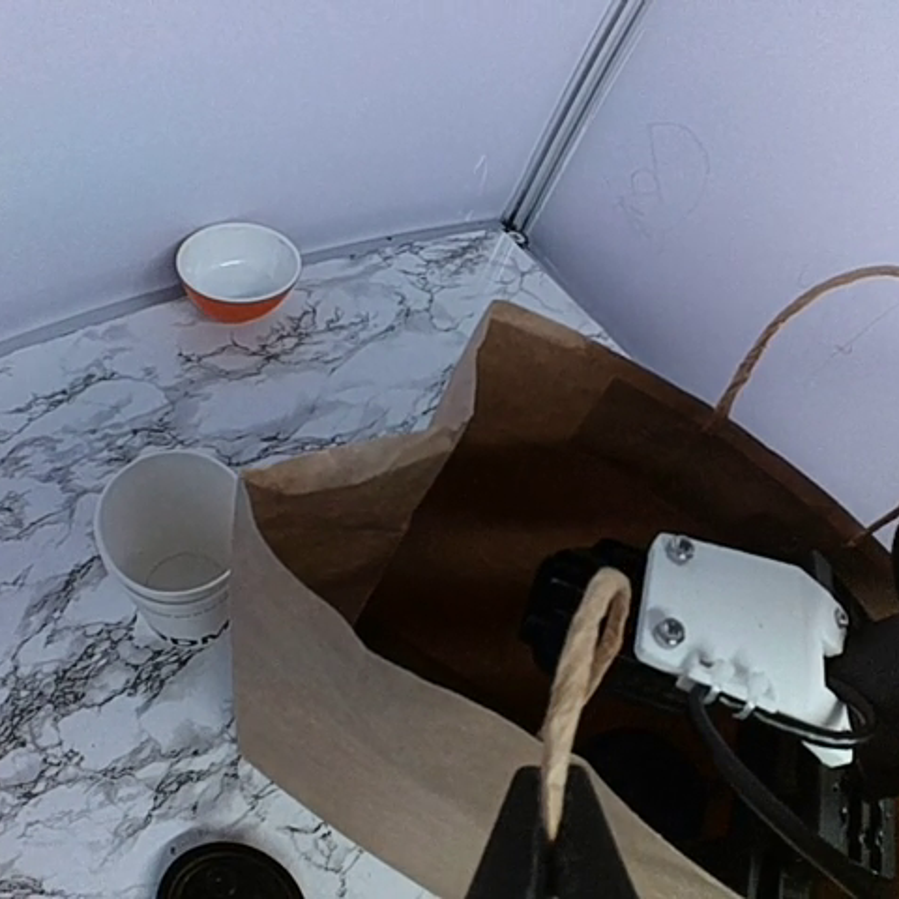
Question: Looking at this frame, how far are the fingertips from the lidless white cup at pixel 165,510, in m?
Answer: 0.325 meters

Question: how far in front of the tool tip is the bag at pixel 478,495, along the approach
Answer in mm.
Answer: 168 millimeters

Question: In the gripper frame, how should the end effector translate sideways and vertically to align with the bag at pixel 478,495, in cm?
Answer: left by 2.9 centimeters, down by 3.4 centimeters

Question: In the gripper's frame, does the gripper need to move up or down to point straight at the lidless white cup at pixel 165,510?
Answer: down

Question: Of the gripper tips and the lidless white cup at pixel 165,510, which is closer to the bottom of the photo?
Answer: the gripper tips

